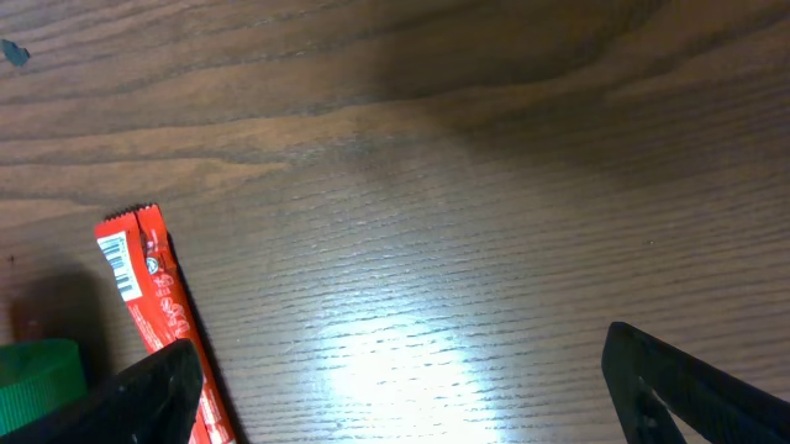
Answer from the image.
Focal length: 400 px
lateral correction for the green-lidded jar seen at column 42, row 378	Left
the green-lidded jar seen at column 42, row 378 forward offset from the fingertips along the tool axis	6 centimeters
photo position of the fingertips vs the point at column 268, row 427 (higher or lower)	Higher
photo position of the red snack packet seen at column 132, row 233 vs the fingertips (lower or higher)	Higher
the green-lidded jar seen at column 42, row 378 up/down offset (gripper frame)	Down: 7 centimeters
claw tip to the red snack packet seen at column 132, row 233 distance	16 centimeters
